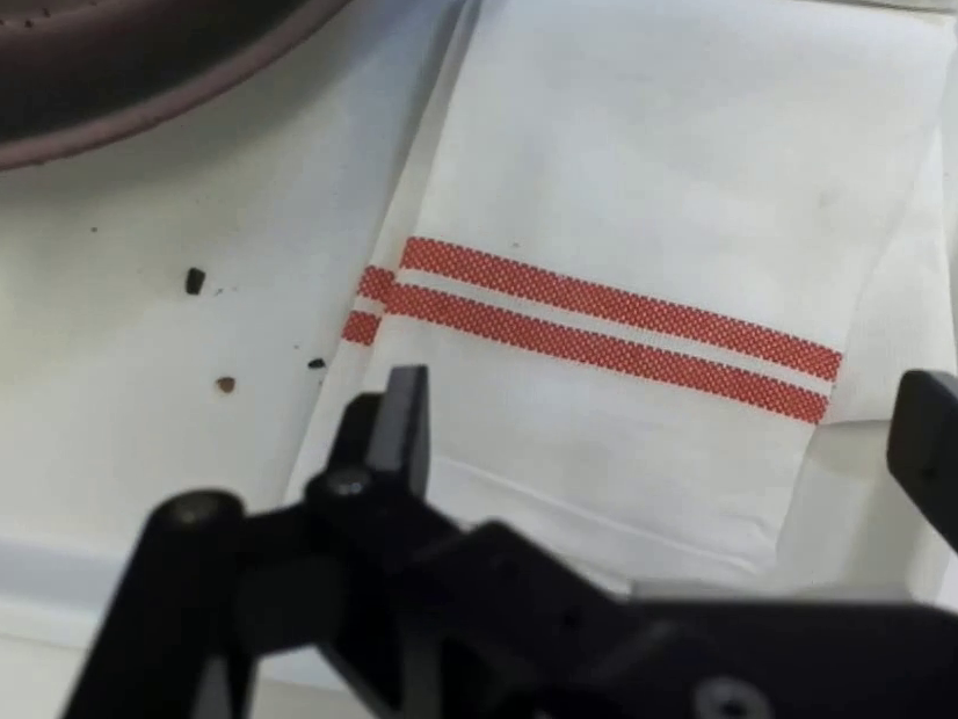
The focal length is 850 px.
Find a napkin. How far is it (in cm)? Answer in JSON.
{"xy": [647, 198], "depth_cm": 25.1}
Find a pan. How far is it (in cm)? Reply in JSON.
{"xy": [21, 58], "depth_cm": 23.1}
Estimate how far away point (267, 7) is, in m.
0.214
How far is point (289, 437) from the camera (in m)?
0.264
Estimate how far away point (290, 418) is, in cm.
26.4
